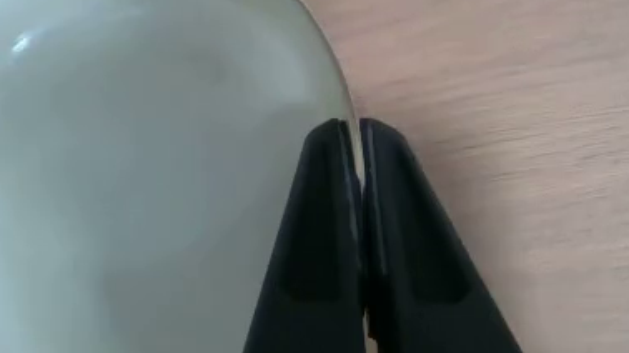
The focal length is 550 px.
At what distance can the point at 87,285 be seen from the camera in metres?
0.175

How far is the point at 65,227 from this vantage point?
178mm

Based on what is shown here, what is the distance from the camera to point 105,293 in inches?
6.83

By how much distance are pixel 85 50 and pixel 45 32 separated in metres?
0.015

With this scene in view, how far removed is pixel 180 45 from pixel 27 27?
0.173ft

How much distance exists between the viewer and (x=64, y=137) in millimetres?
180

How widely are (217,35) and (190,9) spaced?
12mm

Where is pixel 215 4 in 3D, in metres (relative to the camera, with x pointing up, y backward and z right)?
(0.053, -0.165, -0.030)

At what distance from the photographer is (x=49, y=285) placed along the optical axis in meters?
0.177

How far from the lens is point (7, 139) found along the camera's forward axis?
182 millimetres

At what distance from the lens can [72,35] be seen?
17.8 centimetres

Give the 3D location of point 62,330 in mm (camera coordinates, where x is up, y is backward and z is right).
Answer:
(-48, -175, -80)

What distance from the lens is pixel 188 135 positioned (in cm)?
17.0

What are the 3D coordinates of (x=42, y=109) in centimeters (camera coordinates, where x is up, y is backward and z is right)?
(2.3, -18.1, -9.1)

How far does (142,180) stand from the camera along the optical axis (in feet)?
0.565
